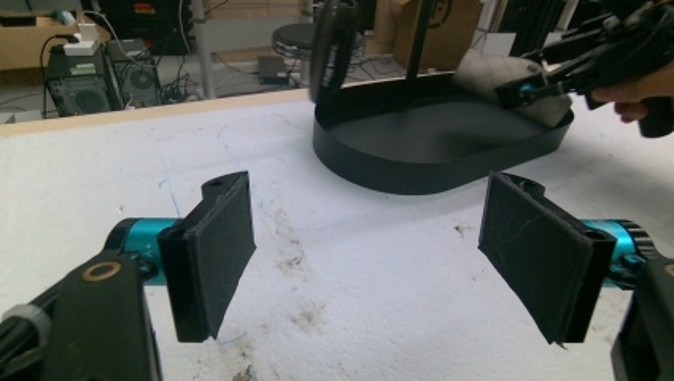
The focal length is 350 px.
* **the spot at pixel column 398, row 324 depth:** 18.1cm
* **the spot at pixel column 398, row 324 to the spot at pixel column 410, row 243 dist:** 6.3cm
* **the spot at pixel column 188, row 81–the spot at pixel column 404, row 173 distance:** 190.2cm
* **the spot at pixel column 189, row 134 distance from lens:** 32.2cm
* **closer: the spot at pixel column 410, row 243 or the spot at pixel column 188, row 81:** the spot at pixel column 410, row 243
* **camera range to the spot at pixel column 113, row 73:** 130.8cm
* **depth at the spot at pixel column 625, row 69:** 27.6cm
